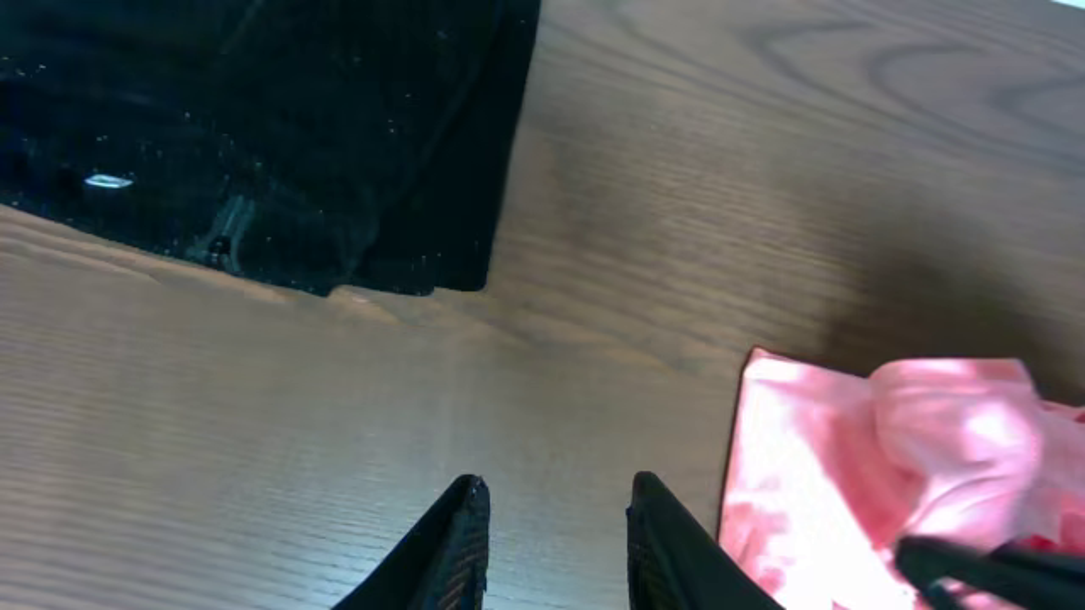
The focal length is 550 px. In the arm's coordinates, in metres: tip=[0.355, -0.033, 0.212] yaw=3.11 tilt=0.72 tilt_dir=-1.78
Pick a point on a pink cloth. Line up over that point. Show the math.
Pink cloth: pixel (928, 449)
Going straight down, the gripper lands at: (485, 461)
Offset right in the picture ≈ 0.179 m
Offset up in the picture ≈ 0.009 m
Picture right, in the arm's axes = (cos(yaw), sin(yaw)) = (cos(3.11), sin(3.11)) = (-1.000, 0.032)
Picture up, in the arm's axes = (-sin(yaw), cos(yaw)) = (-0.032, -1.000)
Move = offset right × picture right + offset up × picture up = 0.179 × (-1.000, 0.032) + 0.009 × (-0.032, -1.000) = (-0.179, -0.003) m
Goal = tip + move = (0.355, -0.033) + (-0.179, -0.003) = (0.176, -0.036) m
Distance to move = √((-0.179)² + (-0.003)²) = 0.179 m
Lined up before the move (within 0.02 m)? 0.179 ≥ 0.02, so no
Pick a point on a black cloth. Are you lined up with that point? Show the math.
Black cloth: pixel (265, 138)
Going straight down, the gripper lands at: (485, 461)
Offset right in the picture ≈ -0.122 m
Offset up in the picture ≈ 0.163 m
Picture right, in the arm's axes = (cos(yaw), sin(yaw)) = (cos(3.11), sin(3.11)) = (-1.000, 0.032)
Picture up, in the arm's axes = (-sin(yaw), cos(yaw)) = (-0.032, -1.000)
Move = offset right × picture right + offset up × picture up = -0.122 × (-1.000, 0.032) + 0.163 × (-0.032, -1.000) = (0.117, -0.167) m
Goal = tip + move = (0.355, -0.033) + (0.117, -0.167) = (0.472, -0.200) m
Distance to move = √(0.117² + (-0.167)²) = 0.204 m
Lined up (within 0.02 m)? 0.204 ≥ 0.02, so no
